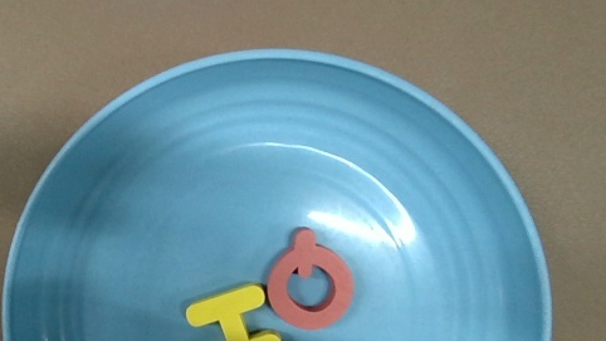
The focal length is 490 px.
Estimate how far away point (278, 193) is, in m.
0.190
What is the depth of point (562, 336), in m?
0.196
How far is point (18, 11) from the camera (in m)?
0.191
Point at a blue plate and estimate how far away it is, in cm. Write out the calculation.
Pixel: (87, 183)
Opposite edges: (4, 292), (550, 292)
Span in pixels = 550 − 4 = 546 px
Physical span ≈ 19.4 cm
Depth = focal length × physical span ÷ span in pixels = 490 × 19.4 ÷ 546 = 17.4 cm
